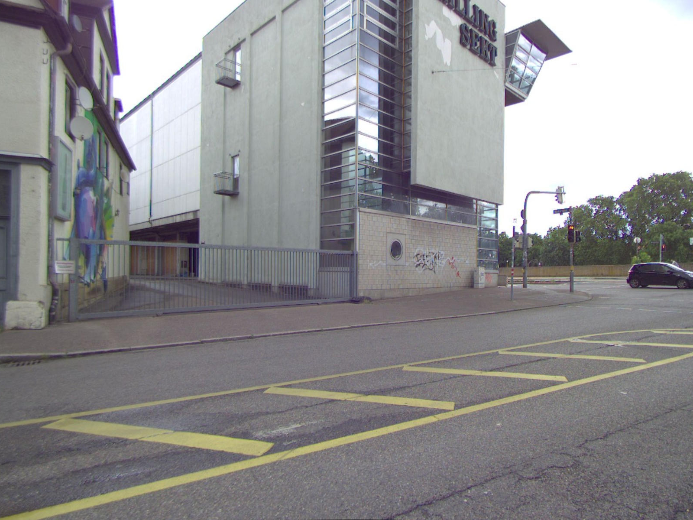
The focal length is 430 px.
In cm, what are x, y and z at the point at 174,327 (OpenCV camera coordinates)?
(-390, 147, 978)

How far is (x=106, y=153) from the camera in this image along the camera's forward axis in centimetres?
1840

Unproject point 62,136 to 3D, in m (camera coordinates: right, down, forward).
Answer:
(-7.66, -3.21, 11.77)

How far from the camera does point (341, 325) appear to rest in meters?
10.7

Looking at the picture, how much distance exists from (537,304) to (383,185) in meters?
8.69

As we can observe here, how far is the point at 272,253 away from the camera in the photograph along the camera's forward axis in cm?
2145

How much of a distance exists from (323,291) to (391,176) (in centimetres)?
622

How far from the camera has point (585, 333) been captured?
8.46m

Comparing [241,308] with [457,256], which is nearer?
[241,308]

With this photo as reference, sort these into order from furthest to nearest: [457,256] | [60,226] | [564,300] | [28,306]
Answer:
1. [457,256]
2. [564,300]
3. [60,226]
4. [28,306]

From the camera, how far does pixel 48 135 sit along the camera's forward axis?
33.6 ft

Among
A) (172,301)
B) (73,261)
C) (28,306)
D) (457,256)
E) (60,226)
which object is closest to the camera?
(28,306)

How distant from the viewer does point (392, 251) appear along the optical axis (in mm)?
19413

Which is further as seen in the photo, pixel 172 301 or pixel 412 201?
pixel 412 201

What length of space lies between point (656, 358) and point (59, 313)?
508 inches

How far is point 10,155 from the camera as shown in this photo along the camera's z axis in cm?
943

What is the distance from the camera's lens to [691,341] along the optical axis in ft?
24.9

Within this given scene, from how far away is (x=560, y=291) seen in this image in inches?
748

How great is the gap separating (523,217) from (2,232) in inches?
975

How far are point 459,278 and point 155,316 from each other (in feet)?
52.9

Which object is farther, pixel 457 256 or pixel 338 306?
pixel 457 256

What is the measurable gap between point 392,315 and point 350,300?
3853mm

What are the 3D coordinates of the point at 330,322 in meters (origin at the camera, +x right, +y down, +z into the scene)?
(-0.39, 1.56, 11.01)
